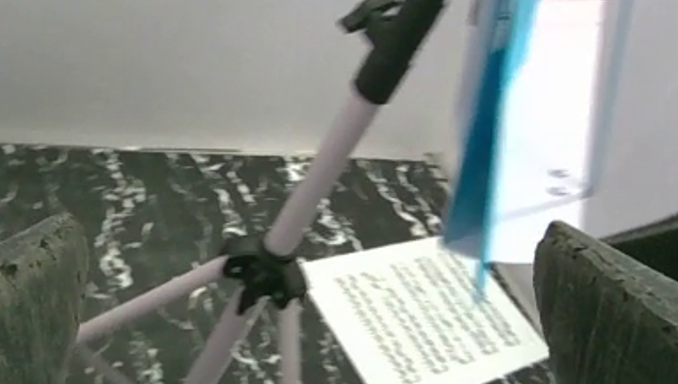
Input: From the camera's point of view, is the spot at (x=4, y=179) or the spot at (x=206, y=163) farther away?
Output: the spot at (x=206, y=163)
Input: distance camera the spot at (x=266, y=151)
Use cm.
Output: 104.1 cm
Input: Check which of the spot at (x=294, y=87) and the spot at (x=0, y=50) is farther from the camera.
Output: the spot at (x=294, y=87)
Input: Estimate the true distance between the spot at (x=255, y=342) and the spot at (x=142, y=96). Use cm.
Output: 32.1 cm
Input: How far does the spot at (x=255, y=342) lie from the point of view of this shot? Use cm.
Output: 79.9 cm
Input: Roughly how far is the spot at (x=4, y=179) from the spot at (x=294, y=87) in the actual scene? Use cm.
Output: 37.6 cm
